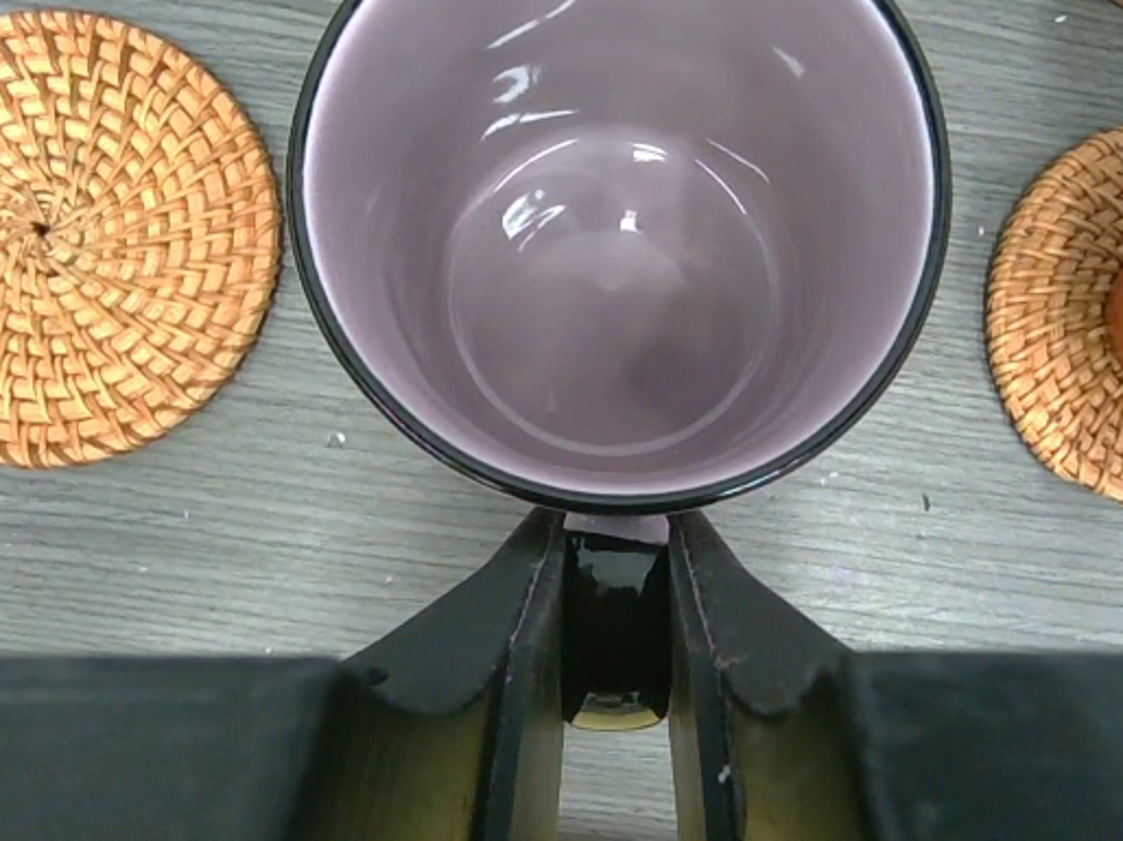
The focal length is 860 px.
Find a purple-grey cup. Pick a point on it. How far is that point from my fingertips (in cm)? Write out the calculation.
Where the fingertips would meet: at (618, 518), depth ~ 14.9 cm
Purple-grey cup: at (621, 149), depth ~ 15.5 cm
Ahead = object depth - fingertip depth = 15.5 - 14.9 = 0.6 cm
Right of the fingertips ~ 0.1 cm
Down from the fingertips ~ -6.6 cm
Total distance = sqrt(ahead**2 + right**2 + down**2) = sqrt(0.6**2 + 0.1**2 + (-6.6)**2) = 6.6 cm
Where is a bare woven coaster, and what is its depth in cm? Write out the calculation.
Pixel: (110, 199)
Edges: (111, 20), (111, 453)
Size in pixels = 453 - 20 = 433 px
True size ~ 10.1 cm
Depth = focal length * true size / size in pixels = 860 * 10.1 / 433 = 20.1 cm
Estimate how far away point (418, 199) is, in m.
0.14
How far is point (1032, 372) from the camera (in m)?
0.20
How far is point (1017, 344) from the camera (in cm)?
20.5
